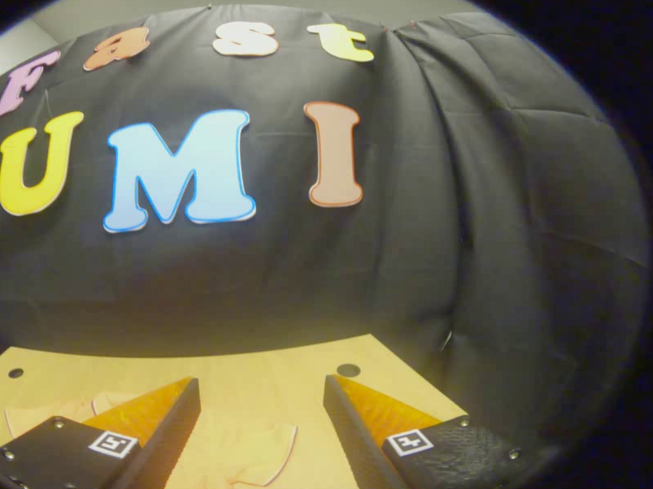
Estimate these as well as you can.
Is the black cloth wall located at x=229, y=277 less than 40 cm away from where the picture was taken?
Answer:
No.
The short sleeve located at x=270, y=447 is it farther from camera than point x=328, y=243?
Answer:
No.
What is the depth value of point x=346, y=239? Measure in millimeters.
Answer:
674 mm.
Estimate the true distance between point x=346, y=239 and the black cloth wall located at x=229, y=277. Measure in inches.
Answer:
12.3 in.
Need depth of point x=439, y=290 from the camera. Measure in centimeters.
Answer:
70.1 cm.
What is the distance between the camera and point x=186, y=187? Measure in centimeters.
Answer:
51.5 cm.
